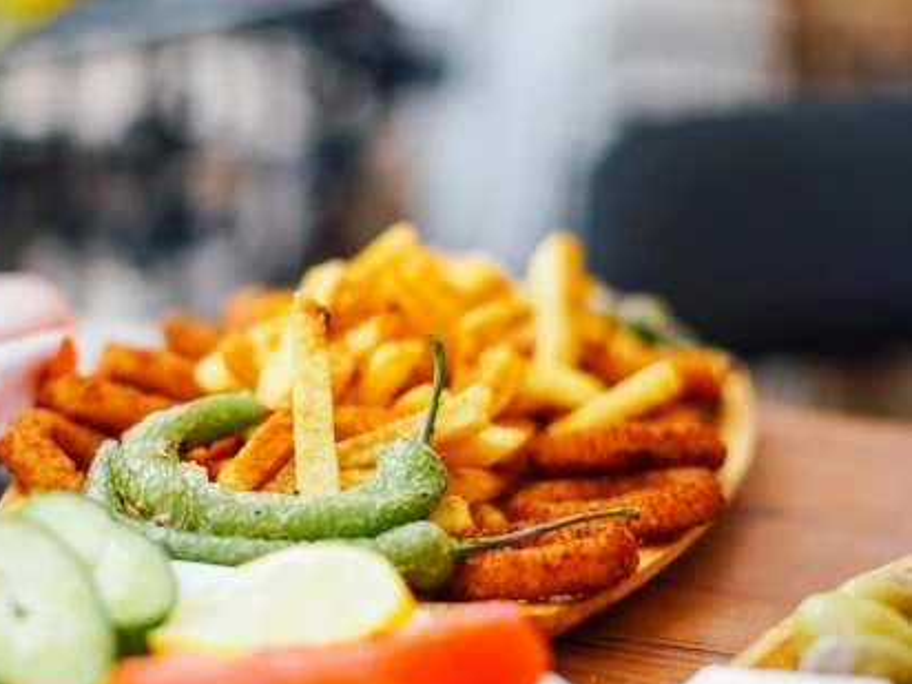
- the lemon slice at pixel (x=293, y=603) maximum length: 0.076 meters.
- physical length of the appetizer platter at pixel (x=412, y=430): 0.271 meters.
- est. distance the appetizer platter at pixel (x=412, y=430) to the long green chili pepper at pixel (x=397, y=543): 0.087 meters.
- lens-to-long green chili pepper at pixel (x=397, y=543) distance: 0.831 meters.
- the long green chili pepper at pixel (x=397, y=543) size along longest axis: 0.178 meters.
